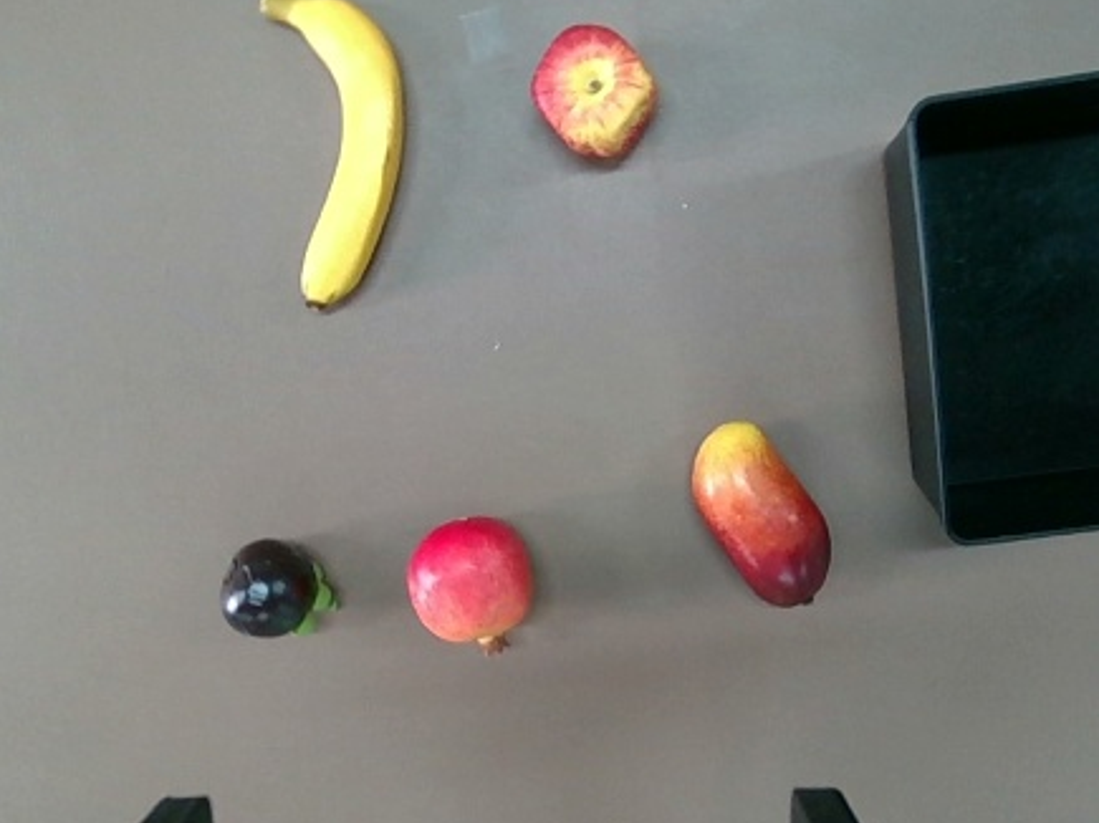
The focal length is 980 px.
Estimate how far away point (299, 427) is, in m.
0.644
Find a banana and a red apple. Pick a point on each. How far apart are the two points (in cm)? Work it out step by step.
Banana: at (347, 41), depth ≈ 57.7 cm
Red apple: at (594, 92), depth ≈ 54.5 cm
Difference in the image plane ≈ 15.2 cm
Depth difference = 57.7 − 54.5 = 3.2 cm
Distance = √(difference in the image plane² + depth difference²) = √(15.2² + 3.2²) = 15.5 cm
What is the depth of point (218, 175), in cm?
61.9
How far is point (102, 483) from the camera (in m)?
0.656
